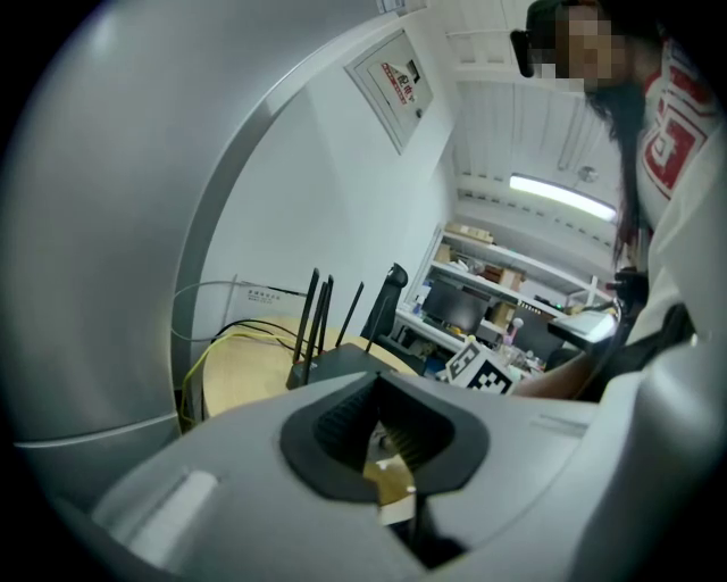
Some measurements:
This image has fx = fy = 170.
Compare the depth of point (519, 277) and point (375, 204). Which is farther? point (519, 277)
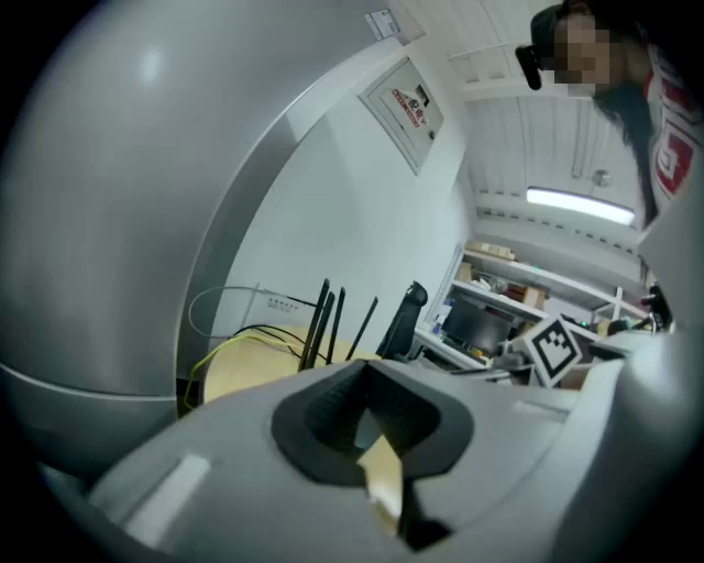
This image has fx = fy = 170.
Compare the depth of point (430, 346) and point (341, 197). Which is farther? point (430, 346)
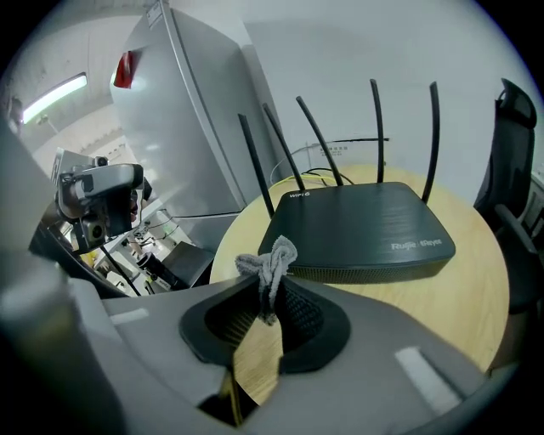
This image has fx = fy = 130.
Compare the depth of point (155, 191) and point (181, 143). Which is farther? point (155, 191)
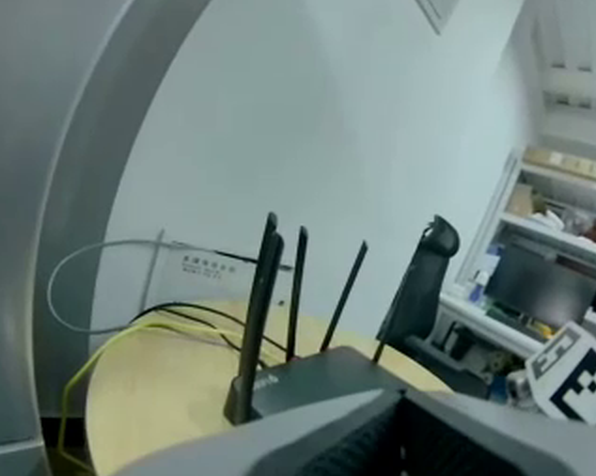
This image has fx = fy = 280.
Compare the depth of point (341, 375) and point (497, 207). Which is farther? point (497, 207)
